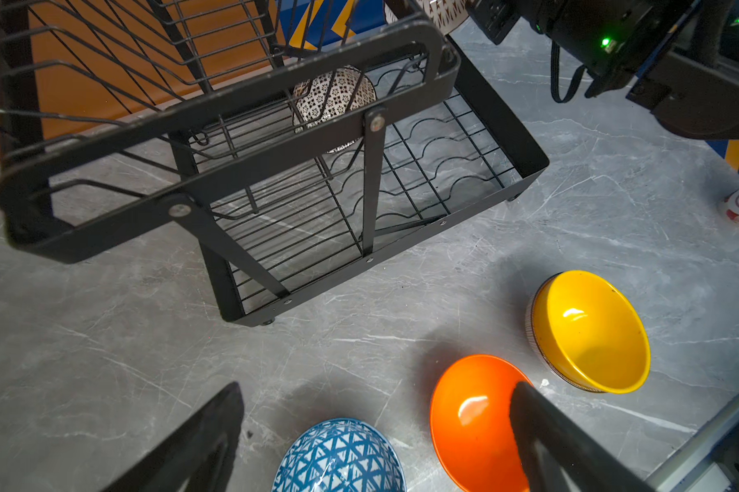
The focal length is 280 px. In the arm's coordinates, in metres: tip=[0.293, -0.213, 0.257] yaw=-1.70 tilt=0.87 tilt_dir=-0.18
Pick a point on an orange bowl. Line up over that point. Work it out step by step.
Orange bowl: at (474, 443)
Spot straight below the gripper: (368, 374)
Gap right in the picture ≈ 0.110 m
Gap up in the picture ≈ -0.060 m
Picture right, in the arm's axes = (cos(yaw), sin(yaw)) = (cos(-1.70), sin(-1.70)) = (-0.129, -0.992)
Picture up, in the arm's axes = (-sin(yaw), cos(yaw)) = (0.992, -0.129)
Move = gap right × picture right + gap up × picture up = 0.110 × (-0.129, -0.992) + (-0.060) × (0.992, -0.129) = (-0.074, -0.101) m
Target = tip + move = (0.293, -0.213) + (-0.074, -0.101) = (0.219, -0.314) m
Distance to move = √((-0.074)² + (-0.101)²) = 0.125 m
Lined up already (within 0.02 m)? 0.125 ≥ 0.02, so no
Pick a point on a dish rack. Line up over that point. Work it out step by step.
Dish rack: at (151, 125)
Spot straight below the gripper: (368, 374)
Gap right in the picture ≈ -0.077 m
Gap up in the picture ≈ 0.078 m
Picture right, in the arm's axes = (cos(yaw), sin(yaw)) = (cos(-1.70), sin(-1.70)) = (-0.129, -0.992)
Picture up, in the arm's axes = (-sin(yaw), cos(yaw)) = (0.992, -0.129)
Move = gap right × picture right + gap up × picture up = -0.077 × (-0.129, -0.992) + 0.078 × (0.992, -0.129) = (0.087, 0.066) m
Target = tip + move = (0.293, -0.213) + (0.087, 0.066) = (0.380, -0.147) m
Distance to move = √(0.087² + 0.066²) = 0.109 m
Lined up already (within 0.02 m)? 0.109 ≥ 0.02, so no
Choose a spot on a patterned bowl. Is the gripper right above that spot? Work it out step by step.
Patterned bowl: at (340, 456)
Spot straight below the gripper: (368, 374)
Gap right in the picture ≈ -0.027 m
Gap up in the picture ≈ -0.072 m
Picture right, in the arm's axes = (cos(yaw), sin(yaw)) = (cos(-1.70), sin(-1.70)) = (-0.129, -0.992)
Picture up, in the arm's axes = (-sin(yaw), cos(yaw)) = (0.992, -0.129)
Move = gap right × picture right + gap up × picture up = -0.027 × (-0.129, -0.992) + (-0.072) × (0.992, -0.129) = (-0.068, 0.036) m
Target = tip + move = (0.293, -0.213) + (-0.068, 0.036) = (0.225, -0.177) m
Distance to move = √((-0.068)² + 0.036²) = 0.077 m
Lined up (within 0.02 m)? 0.077 ≥ 0.02, so no
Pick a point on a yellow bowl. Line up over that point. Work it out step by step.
Yellow bowl: at (584, 325)
Spot straight below the gripper: (368, 374)
Gap right in the picture ≈ 0.245 m
Gap up in the picture ≈ 0.048 m
Picture right, in the arm's axes = (cos(yaw), sin(yaw)) = (cos(-1.70), sin(-1.70)) = (-0.129, -0.992)
Picture up, in the arm's axes = (-sin(yaw), cos(yaw)) = (0.992, -0.129)
Move = gap right × picture right + gap up × picture up = 0.245 × (-0.129, -0.992) + 0.048 × (0.992, -0.129) = (0.016, -0.249) m
Target = tip + move = (0.293, -0.213) + (0.016, -0.249) = (0.309, -0.462) m
Distance to move = √(0.016² + (-0.249)²) = 0.250 m
Lined up already (within 0.02 m)? 0.250 ≥ 0.02, so no
